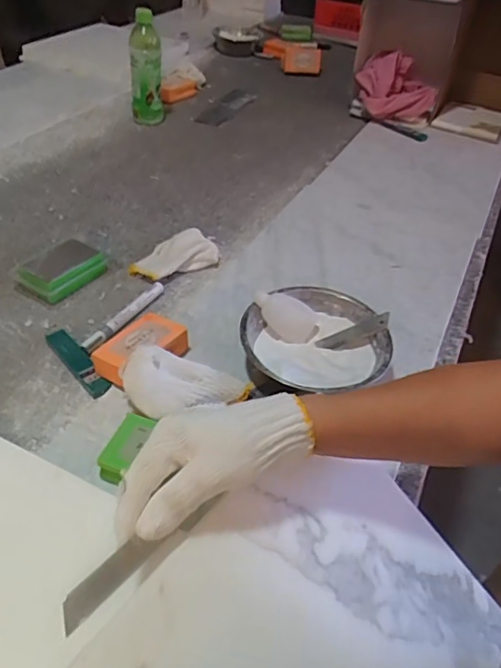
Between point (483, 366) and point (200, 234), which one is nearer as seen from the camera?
point (483, 366)

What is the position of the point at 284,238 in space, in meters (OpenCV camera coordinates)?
(0.053, -0.147, 0.797)

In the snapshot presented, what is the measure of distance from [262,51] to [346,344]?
1.195 meters

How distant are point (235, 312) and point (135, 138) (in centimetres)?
54.9

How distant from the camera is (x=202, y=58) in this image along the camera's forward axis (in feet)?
4.737

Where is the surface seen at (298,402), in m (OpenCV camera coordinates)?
(0.034, 0.049, 0.371)

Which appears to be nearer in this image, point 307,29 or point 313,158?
point 313,158

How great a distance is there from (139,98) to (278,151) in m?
0.309

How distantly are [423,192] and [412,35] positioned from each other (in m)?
0.407

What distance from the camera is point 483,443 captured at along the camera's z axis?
0.389 metres

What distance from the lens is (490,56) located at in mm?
1137

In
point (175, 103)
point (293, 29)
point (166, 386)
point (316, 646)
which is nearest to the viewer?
point (316, 646)

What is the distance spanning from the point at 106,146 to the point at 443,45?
73.9cm

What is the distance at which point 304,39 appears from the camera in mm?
1621

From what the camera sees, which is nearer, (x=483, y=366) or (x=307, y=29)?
(x=483, y=366)

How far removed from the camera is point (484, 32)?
42.39 inches

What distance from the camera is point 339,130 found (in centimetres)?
113.9

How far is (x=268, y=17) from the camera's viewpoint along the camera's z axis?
72.92 inches

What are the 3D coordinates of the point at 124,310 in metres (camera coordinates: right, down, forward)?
(-0.157, -0.029, 0.647)

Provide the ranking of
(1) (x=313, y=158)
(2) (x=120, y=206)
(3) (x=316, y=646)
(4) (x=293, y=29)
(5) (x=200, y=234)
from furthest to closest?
(4) (x=293, y=29)
(1) (x=313, y=158)
(2) (x=120, y=206)
(5) (x=200, y=234)
(3) (x=316, y=646)

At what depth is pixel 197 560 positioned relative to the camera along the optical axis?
0.354 metres

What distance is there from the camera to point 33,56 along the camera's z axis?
1.296m

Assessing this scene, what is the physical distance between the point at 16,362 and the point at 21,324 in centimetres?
6.0
